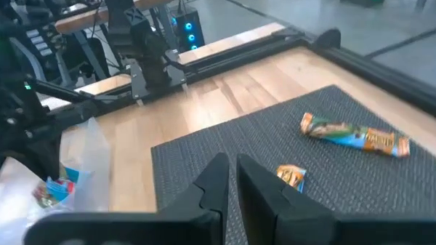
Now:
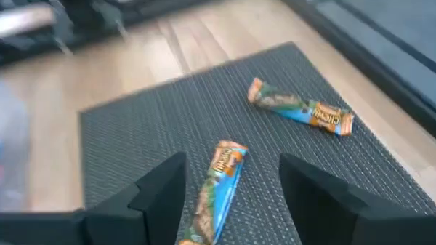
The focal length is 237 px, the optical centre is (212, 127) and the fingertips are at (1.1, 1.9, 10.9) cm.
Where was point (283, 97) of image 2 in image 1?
[334, 125]
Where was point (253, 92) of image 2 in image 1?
[305, 124]
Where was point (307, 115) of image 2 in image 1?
[360, 140]
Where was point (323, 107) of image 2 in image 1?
[376, 132]
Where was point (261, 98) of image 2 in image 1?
[313, 128]
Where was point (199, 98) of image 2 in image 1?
[255, 132]
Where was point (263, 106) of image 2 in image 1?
[316, 135]
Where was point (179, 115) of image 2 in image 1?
[238, 147]
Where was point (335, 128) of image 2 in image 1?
[391, 150]
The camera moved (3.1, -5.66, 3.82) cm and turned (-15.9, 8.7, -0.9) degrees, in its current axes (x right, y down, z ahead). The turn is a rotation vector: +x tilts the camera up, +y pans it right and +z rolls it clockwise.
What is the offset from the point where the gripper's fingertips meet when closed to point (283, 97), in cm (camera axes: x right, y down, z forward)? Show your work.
In image 1: (334, 125)
Lens distortion: small
Corrected for the turn = (334, 125) rotated by (15.9, -8.7, 0.9) degrees = (296, 61)
Parallax in y = 61 - 97 = -36 px
Pixels from centre = 61 - 127 = -66 px
Depth = (focal length * move down - pixels from centre * move ahead) / parallax = (237 * (-5.66) - (-66) * 3.82) / (-36) = (-1341.42 - (-252.12)) / (-36) = -1089.3 / (-36) = 30.3 cm
Right of the camera = (x - centre x) * depth / focal length = (283 - 212) * 30.3 / 237 = 9.1 cm
Down from the camera = (y - centre y) * depth / focal length = (97 - 127) * 30.3 / 237 = -3.8 cm
From the fingertips = (right, down, depth) - fingertips = (9.1, -3.8, 30.3) - (1.1, 1.9, 10.9) = (8.0, -5.7, 19.4) cm
Would the fingertips close on that exact spot? no
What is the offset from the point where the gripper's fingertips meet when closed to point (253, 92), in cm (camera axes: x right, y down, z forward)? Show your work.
In image 1: (305, 124)
Lens distortion: small
Corrected for the turn = (305, 124) rotated by (15.9, -8.7, 0.9) degrees = (269, 59)
Parallax in y = 59 - 92 = -33 px
Pixels from centre = 59 - 127 = -68 px
Depth = (focal length * move down - pixels from centre * move ahead) / parallax = (237 * (-5.66) - (-68) * 3.82) / (-33) = (-1341.42 - (-259.76)) / (-33) = -1081.66 / (-33) = 32.8 cm
Right of the camera = (x - centre x) * depth / focal length = (253 - 212) * 32.8 / 237 = 5.7 cm
Down from the camera = (y - centre y) * depth / focal length = (92 - 127) * 32.8 / 237 = -4.8 cm
From the fingertips = (right, down, depth) - fingertips = (5.7, -4.8, 32.8) - (1.1, 1.9, 10.9) = (4.6, -6.7, 21.9) cm
Would the fingertips close on that exact spot? no
